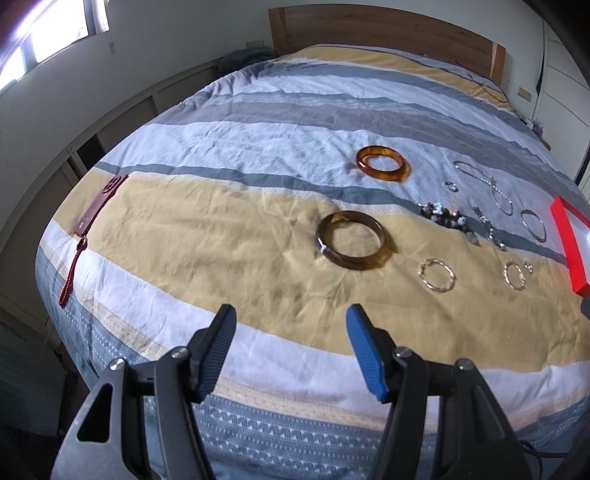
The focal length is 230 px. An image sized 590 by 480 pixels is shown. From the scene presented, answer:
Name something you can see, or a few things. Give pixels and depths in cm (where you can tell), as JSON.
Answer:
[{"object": "amber bangle", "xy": [383, 163]}, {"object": "dark red phone case", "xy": [99, 206], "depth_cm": 31.7}, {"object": "dark olive bangle", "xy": [351, 240]}]

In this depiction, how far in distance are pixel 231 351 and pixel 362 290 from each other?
0.124m

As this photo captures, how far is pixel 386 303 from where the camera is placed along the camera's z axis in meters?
0.181

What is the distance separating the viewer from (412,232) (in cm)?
22.2

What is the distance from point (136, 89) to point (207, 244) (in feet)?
4.488

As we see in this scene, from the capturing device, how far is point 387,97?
0.506m

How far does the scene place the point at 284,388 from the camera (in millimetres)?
148

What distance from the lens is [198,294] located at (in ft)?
0.672

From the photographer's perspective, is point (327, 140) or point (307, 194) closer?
point (307, 194)

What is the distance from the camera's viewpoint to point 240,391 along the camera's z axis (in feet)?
0.489

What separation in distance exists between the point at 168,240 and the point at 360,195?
0.241 meters

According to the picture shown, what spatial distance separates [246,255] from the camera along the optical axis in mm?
228

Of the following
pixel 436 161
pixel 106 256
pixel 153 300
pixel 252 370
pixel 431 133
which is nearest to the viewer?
pixel 252 370

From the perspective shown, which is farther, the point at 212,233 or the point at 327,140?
the point at 327,140

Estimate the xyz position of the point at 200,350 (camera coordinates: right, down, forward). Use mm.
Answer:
(-34, 38, 74)

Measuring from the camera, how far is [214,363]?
0.078 m

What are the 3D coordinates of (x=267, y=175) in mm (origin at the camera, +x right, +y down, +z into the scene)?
(-34, -101, 301)
